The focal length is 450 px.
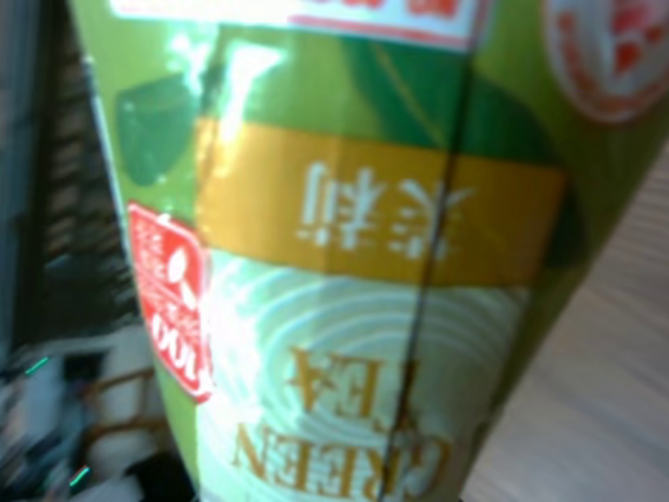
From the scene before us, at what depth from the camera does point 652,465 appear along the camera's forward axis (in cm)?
27.0

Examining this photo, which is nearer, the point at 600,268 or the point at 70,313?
the point at 600,268

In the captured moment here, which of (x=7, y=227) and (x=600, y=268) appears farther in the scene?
(x=7, y=227)

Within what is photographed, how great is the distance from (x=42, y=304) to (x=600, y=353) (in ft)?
1.568

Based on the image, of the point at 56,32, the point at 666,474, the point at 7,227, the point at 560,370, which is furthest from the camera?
the point at 7,227

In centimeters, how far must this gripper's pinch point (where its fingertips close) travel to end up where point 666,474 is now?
27.6

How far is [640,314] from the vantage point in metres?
0.277

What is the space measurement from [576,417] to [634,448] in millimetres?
35

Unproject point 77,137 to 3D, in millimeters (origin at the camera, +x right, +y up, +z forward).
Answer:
(-231, 102, 399)

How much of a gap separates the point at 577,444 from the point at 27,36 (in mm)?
498

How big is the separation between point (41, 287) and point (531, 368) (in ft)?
1.438

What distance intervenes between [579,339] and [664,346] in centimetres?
4.7

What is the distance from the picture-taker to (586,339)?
30.0cm

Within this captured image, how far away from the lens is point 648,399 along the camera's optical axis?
0.273 metres

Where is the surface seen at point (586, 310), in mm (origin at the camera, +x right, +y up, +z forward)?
(167, -39, 301)

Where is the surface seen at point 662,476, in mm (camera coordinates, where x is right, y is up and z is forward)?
(192, -132, 266)

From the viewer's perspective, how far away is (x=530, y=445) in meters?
0.324

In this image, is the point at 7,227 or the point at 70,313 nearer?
the point at 7,227

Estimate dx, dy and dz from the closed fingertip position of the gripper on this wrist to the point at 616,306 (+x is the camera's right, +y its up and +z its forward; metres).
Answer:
(0.180, 0.000, 0.192)

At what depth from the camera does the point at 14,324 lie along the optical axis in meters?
0.421

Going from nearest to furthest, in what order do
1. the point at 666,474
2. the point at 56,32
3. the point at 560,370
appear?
the point at 666,474 < the point at 560,370 < the point at 56,32

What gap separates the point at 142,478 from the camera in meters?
0.437

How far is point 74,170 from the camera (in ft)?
1.338

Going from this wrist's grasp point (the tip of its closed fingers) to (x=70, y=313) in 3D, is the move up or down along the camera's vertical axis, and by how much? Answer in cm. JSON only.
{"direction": "down", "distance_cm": 2.9}

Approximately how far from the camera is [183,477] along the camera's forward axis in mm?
452

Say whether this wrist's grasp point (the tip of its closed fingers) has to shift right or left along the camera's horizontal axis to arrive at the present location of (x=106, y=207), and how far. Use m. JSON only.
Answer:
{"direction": "left", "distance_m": 0.224}

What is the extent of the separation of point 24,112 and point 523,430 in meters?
0.459
